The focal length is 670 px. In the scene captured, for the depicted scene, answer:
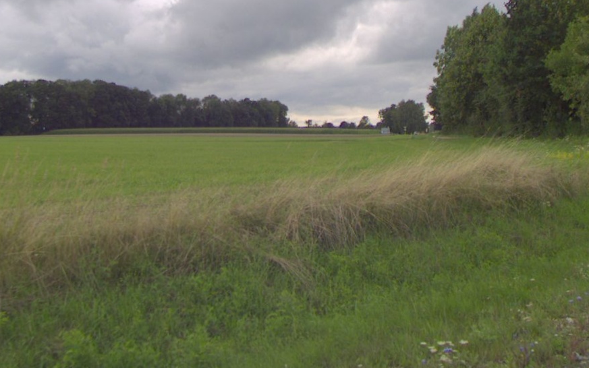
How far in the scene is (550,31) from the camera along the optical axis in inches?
1547

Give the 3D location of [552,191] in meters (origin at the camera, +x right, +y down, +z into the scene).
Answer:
(4.24, 0.09, 11.76)

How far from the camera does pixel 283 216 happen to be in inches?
305

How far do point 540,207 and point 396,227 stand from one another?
11.5 ft

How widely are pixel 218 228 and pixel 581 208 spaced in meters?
7.28

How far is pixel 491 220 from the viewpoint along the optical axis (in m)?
10.1

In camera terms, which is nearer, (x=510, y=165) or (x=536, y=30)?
(x=510, y=165)

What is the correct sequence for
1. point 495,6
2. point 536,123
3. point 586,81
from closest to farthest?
1. point 586,81
2. point 536,123
3. point 495,6

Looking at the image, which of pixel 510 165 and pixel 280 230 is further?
pixel 510 165

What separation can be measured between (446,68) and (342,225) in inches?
2573

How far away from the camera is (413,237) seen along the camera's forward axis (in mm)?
8698

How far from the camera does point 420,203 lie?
935cm

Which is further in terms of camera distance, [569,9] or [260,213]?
[569,9]

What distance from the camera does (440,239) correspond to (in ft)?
28.9

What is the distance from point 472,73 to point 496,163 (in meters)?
54.9

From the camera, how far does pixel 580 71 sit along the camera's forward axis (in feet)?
108

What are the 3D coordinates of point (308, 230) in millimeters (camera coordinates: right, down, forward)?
(139, 492, 7551)

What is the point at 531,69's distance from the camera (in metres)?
40.4

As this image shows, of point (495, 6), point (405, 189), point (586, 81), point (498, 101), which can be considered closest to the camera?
point (405, 189)

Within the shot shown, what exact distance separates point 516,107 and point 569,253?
41.4m

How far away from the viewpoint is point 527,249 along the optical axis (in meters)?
9.17

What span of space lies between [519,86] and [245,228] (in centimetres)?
4306

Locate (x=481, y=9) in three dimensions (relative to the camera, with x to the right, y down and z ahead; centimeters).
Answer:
(1803, -1644, 6663)
